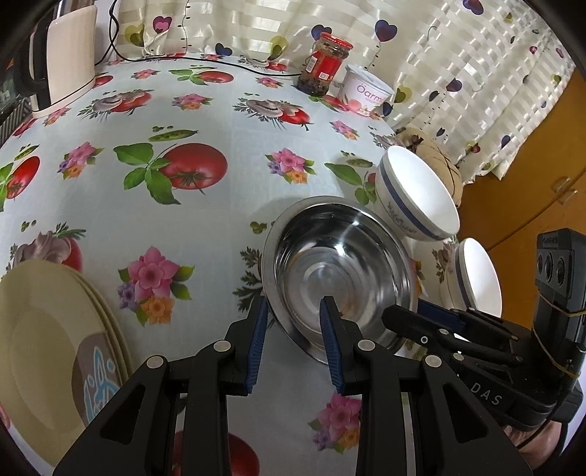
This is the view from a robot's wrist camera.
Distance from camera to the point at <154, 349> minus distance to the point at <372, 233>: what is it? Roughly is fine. -69mm
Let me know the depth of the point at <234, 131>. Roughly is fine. 234mm
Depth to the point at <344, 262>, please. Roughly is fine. 187mm
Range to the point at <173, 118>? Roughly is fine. 213mm
